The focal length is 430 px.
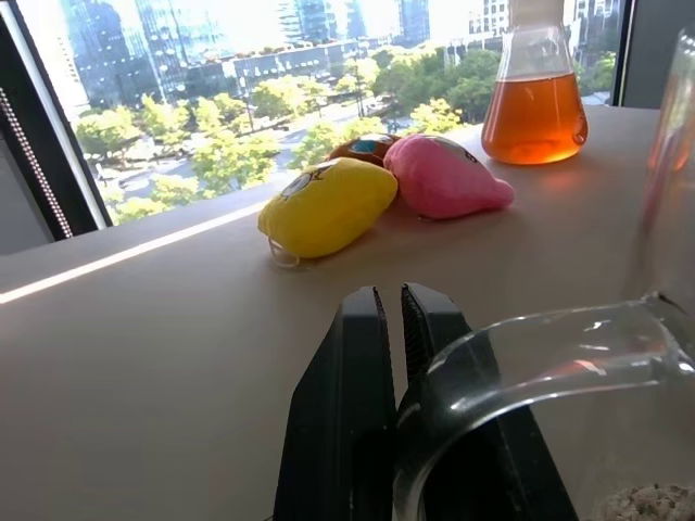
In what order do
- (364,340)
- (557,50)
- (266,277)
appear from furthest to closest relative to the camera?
(557,50), (266,277), (364,340)

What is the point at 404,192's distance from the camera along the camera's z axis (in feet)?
0.99

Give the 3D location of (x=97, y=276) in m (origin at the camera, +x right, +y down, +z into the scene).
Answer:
(-0.191, 0.010, 0.329)

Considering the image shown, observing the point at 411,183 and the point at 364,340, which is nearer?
the point at 364,340

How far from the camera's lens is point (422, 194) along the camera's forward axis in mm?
295

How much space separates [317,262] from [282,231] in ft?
0.10

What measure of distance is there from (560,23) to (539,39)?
23 mm

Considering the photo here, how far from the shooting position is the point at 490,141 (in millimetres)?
397

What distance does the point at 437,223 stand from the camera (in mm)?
315

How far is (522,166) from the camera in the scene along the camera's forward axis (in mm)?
400

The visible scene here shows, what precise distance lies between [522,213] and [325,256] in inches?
5.59

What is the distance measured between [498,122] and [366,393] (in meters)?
0.37

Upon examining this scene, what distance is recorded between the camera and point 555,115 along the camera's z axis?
0.37 metres

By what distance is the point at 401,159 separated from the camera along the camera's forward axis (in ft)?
0.99

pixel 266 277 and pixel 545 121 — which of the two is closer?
pixel 266 277

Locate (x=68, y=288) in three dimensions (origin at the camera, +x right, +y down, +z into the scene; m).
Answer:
(-0.206, 0.019, 0.319)

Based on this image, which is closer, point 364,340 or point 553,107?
point 364,340

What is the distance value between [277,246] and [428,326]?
0.725 ft

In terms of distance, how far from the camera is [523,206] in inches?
12.54

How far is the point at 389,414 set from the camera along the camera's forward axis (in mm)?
63

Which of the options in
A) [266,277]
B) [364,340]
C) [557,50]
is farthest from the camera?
[557,50]

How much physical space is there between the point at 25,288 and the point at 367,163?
27.4 centimetres

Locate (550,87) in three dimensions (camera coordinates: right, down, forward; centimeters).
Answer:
(16.6, -14.6, 35.9)
